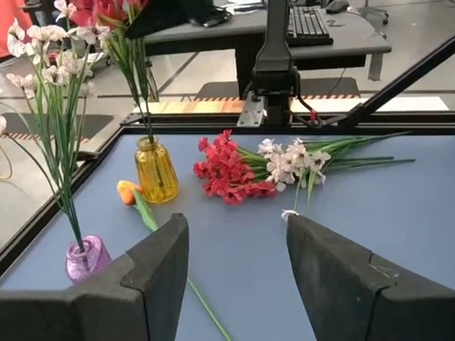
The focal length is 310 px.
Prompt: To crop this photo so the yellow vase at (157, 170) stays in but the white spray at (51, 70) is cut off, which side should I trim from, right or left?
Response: left

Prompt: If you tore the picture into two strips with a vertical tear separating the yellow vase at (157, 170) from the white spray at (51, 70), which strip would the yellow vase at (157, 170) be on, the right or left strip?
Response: right

